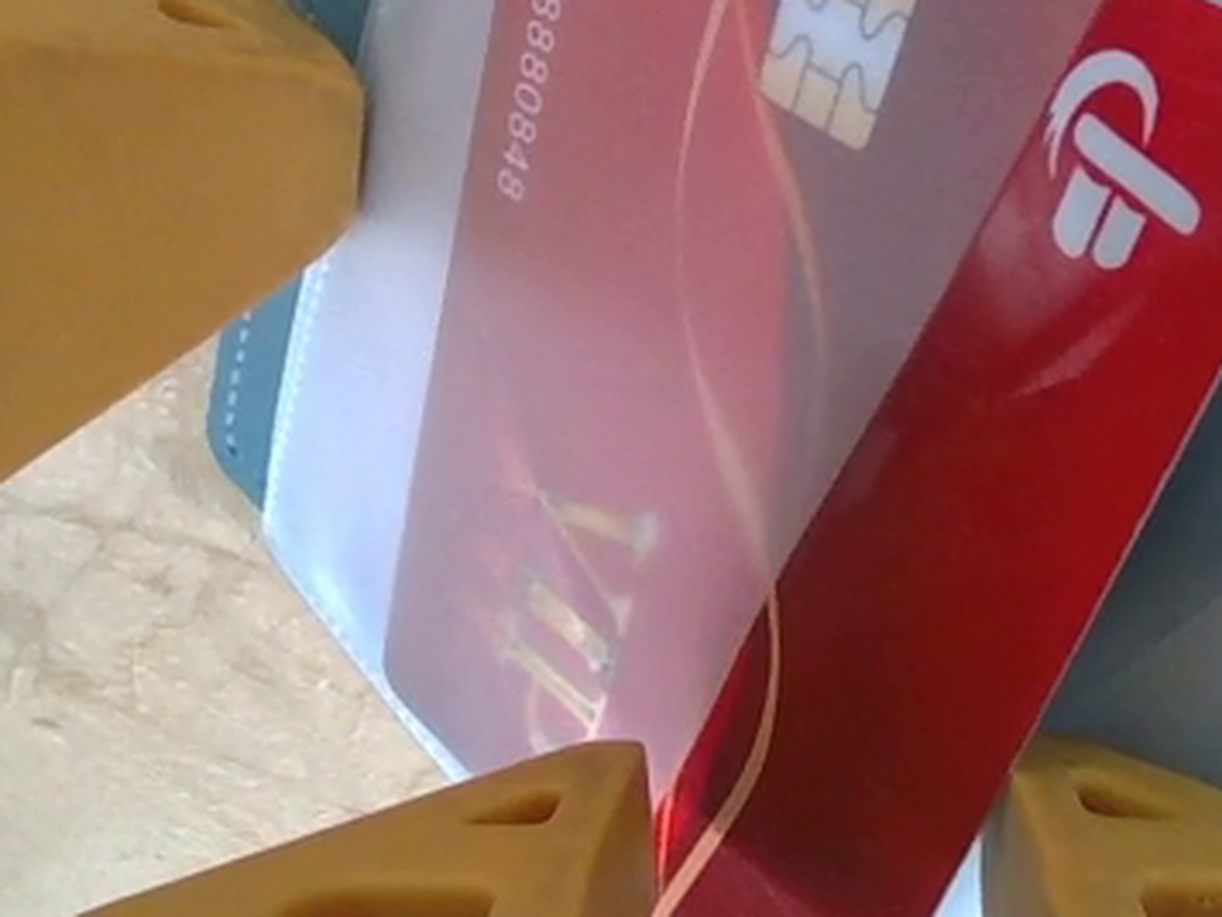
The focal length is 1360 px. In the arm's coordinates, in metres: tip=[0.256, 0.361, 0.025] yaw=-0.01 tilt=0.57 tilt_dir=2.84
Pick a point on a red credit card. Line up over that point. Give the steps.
Red credit card: pixel (883, 207)
Spot straight below the gripper: (822, 798)
Error right in the picture ~ 0.004 m
Error up in the picture ~ 0.042 m
Picture right, in the arm's axes = (cos(yaw), sin(yaw)) = (cos(-0.01), sin(-0.01)) = (1.000, -0.010)
Picture up, in the arm's axes = (-sin(yaw), cos(yaw)) = (0.010, 1.000)
Move = error right * picture right + error up * picture up = 0.004 * (1.000, -0.010) + 0.042 * (0.010, 1.000) = (0.004, 0.042) m
Target = tip + move = (0.256, 0.361) + (0.004, 0.042) = (0.260, 0.403) m
Distance to move = sqrt(0.004**2 + 0.042**2) = 0.042 m
Lined up to begin with (within 0.02 m)? 0.042 >= 0.02, so no
